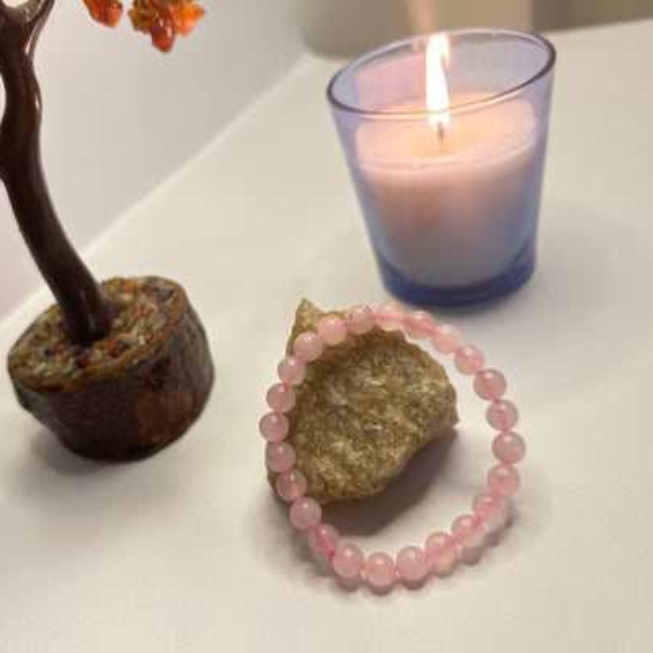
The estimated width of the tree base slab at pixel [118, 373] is 55 millimetres.
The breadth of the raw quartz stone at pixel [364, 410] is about 49 millimetres.
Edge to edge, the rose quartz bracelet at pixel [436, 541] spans 72 millimetres.
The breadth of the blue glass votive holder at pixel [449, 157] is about 80 millimetres.
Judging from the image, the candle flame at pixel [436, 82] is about 30 millimetres long.
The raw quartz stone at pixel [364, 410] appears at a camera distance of 342 millimetres.
